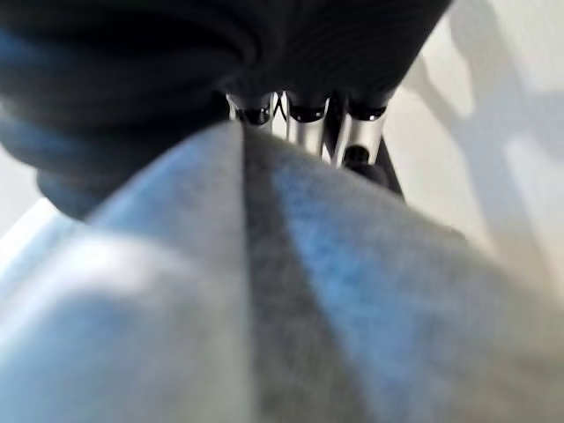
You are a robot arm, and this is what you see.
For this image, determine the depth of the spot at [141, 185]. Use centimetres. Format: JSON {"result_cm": 6.5}
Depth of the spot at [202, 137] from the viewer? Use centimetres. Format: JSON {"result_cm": 7.0}
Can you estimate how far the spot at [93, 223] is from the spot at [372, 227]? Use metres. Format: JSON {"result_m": 0.064}
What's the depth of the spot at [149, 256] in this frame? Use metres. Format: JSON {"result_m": 0.057}
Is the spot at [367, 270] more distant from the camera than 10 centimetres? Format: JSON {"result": false}
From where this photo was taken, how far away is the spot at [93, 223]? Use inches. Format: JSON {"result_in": 2.4}
